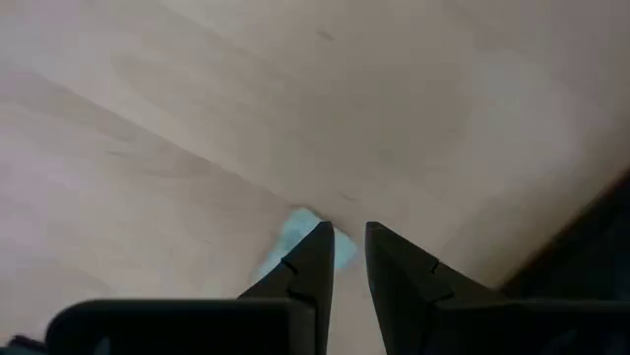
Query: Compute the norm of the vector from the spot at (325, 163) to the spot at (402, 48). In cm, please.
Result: 5.3 centimeters.
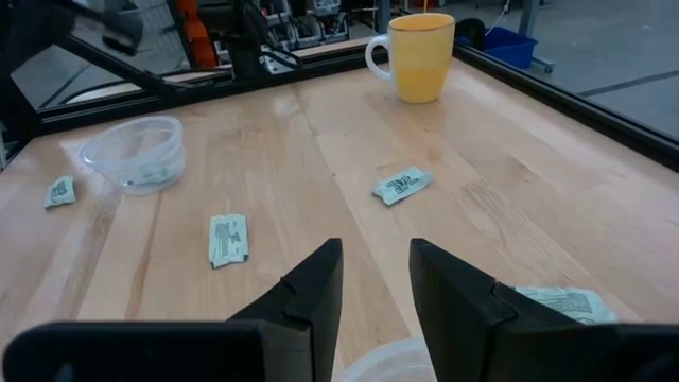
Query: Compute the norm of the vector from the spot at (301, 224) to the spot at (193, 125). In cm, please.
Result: 29.4 centimeters.
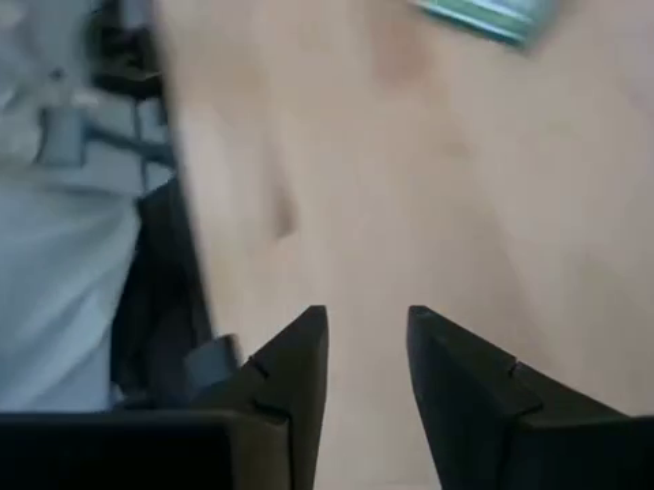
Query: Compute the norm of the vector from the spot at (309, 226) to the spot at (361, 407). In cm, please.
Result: 8.8 centimeters.
